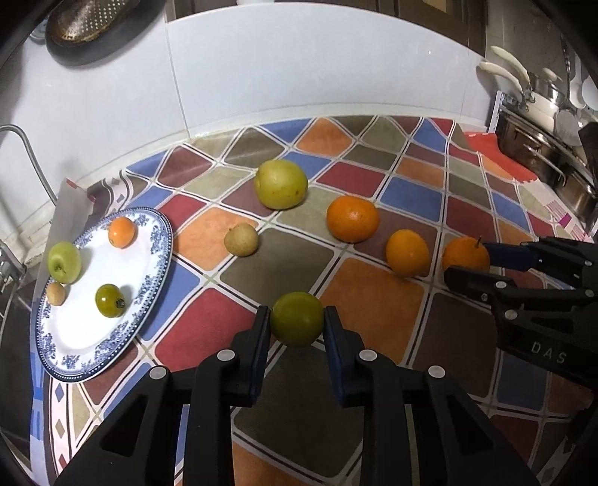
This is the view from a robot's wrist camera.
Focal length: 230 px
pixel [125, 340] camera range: 12.3 cm
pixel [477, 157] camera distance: 32.2 cm
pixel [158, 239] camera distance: 19.3 cm
